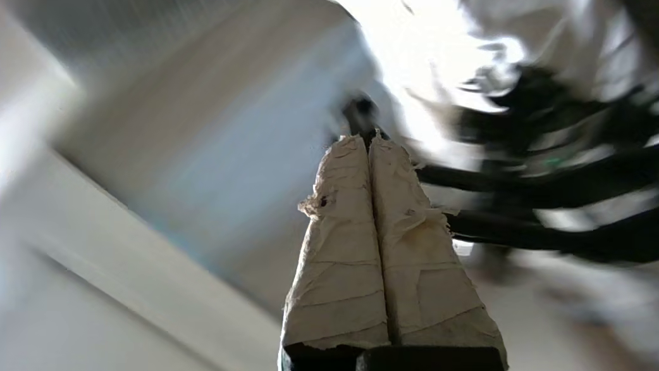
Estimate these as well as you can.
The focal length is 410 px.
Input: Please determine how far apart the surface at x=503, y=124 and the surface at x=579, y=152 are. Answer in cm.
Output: Approximately 12.9 centimeters.
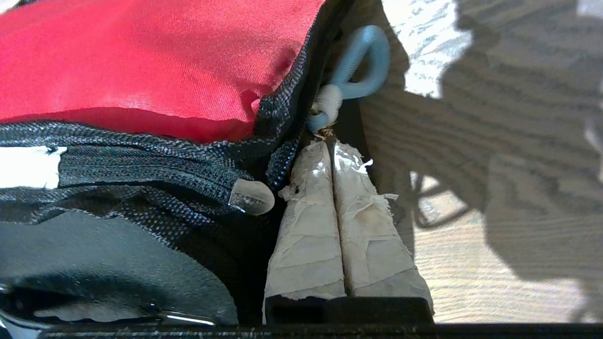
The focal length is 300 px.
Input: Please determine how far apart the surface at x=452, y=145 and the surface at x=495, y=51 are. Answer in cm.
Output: Approximately 6.6 centimeters.
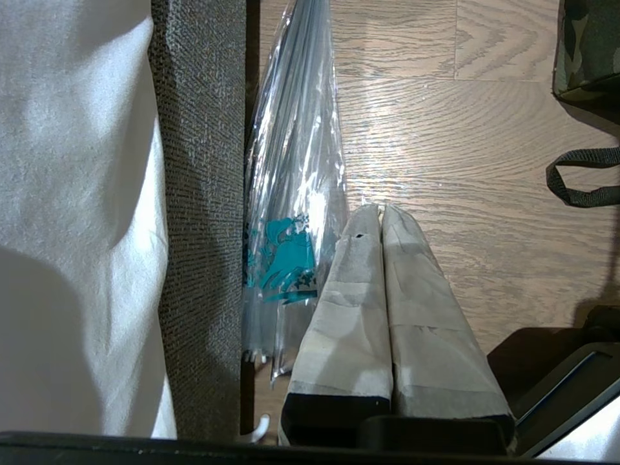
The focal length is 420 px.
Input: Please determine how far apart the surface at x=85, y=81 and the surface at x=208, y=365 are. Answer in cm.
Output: Approximately 24.7 centimeters.
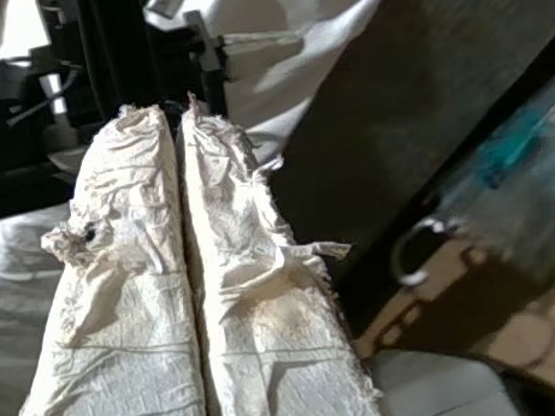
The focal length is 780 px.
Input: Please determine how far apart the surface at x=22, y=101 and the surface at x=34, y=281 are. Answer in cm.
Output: Approximately 44.1 centimeters.
